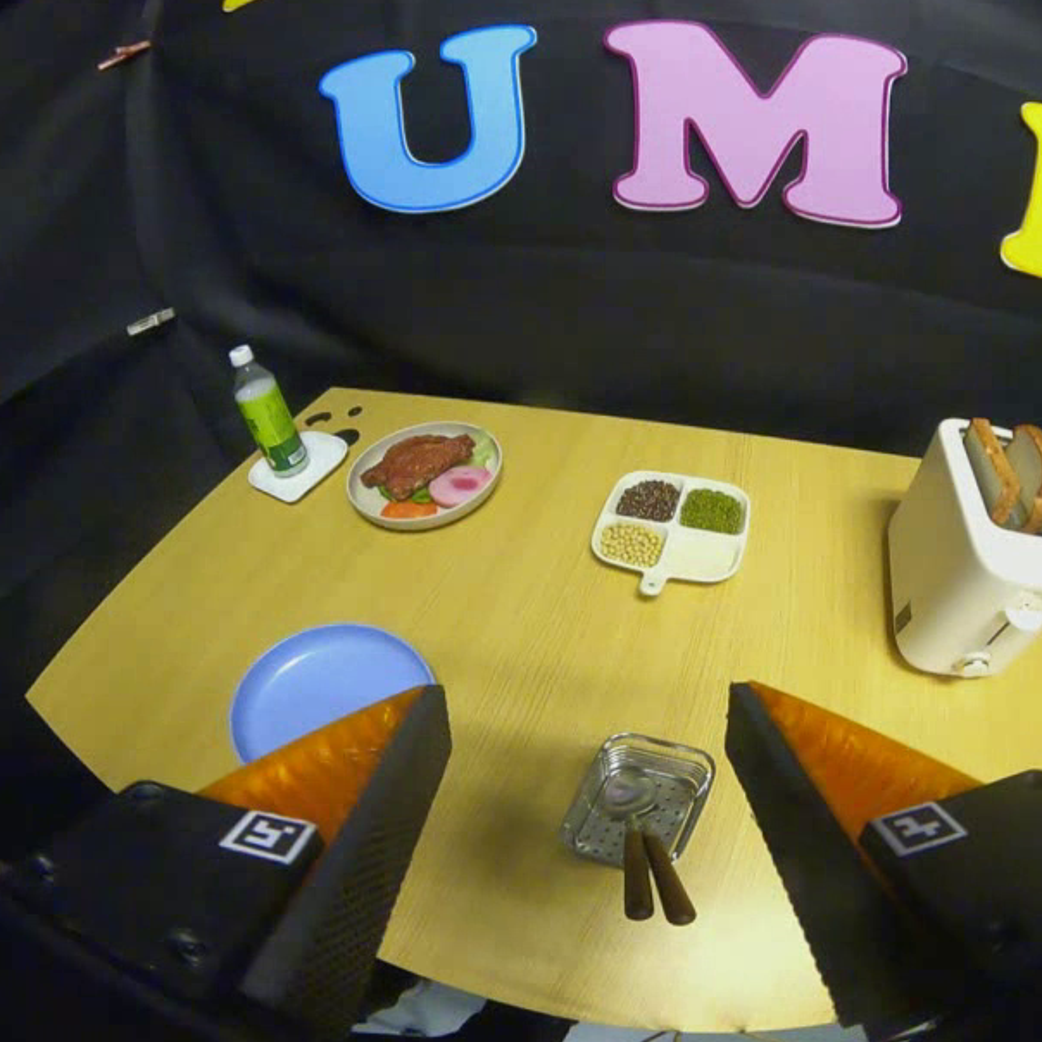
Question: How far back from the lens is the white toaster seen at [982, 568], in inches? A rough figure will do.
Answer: It's 13 in away.

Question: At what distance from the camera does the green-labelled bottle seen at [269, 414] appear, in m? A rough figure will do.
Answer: Estimated at 0.67 m.

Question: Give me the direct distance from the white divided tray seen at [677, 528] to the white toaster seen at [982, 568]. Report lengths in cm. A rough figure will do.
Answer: I'd say 33 cm.

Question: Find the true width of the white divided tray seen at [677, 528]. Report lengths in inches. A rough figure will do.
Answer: I'd estimate 6 in.

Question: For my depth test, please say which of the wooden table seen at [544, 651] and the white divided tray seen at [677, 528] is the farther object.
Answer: The white divided tray is more distant.

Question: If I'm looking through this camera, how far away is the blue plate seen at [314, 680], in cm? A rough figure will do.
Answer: It's about 45 cm away.

